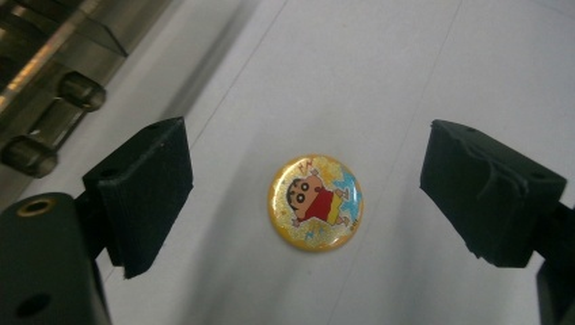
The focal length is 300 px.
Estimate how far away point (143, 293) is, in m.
0.124
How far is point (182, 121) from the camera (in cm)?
9.2
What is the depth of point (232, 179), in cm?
13.9
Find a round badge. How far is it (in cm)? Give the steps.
Position in the image: (316, 198)
Endpoints: (315, 155), (315, 249)
Span in the image = 249 - 155 = 94 px
Physical span: about 4.3 cm
Distance = focal length * physical span / span in the image = 300 * 4.3 / 94 = 13.7 cm
